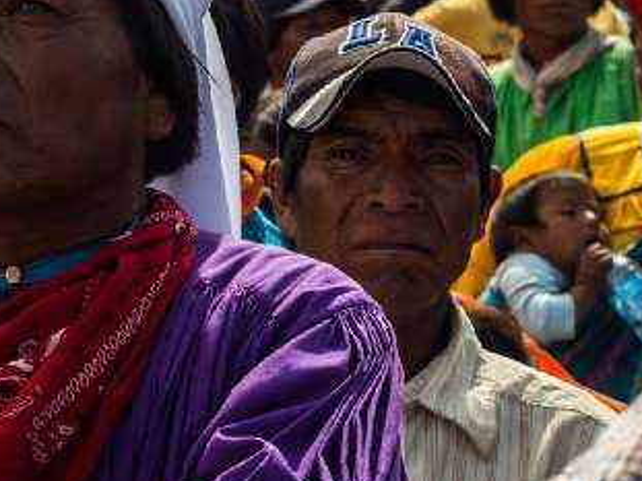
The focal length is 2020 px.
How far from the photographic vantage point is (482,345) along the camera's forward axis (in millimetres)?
3700

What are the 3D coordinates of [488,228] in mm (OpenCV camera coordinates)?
(439, -33, 5391)

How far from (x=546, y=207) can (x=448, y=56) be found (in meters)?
1.80

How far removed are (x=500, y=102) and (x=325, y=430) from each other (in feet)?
15.0

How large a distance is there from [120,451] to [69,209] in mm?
368

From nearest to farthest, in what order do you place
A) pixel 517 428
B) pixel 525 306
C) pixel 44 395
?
1. pixel 44 395
2. pixel 517 428
3. pixel 525 306

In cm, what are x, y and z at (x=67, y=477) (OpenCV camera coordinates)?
(-31, 29, 246)

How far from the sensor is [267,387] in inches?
97.1

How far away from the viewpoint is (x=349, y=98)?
11.5ft

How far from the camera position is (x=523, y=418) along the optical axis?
10.5 ft

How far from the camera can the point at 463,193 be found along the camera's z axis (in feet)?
11.6

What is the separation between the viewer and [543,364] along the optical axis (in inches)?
152

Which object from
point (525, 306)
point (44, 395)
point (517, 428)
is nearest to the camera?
point (44, 395)

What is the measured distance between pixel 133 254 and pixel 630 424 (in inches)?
49.8

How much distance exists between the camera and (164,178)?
304 centimetres

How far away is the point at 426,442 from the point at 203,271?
689mm

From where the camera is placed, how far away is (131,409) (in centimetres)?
252

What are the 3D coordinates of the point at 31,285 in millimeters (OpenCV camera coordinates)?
(-379, 60, 2640)

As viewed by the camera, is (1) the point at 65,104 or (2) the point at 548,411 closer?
(1) the point at 65,104

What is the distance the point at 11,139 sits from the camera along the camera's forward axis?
261cm

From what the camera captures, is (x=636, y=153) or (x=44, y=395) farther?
(x=636, y=153)

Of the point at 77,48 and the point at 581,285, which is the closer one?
the point at 77,48

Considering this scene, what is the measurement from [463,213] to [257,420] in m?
1.19
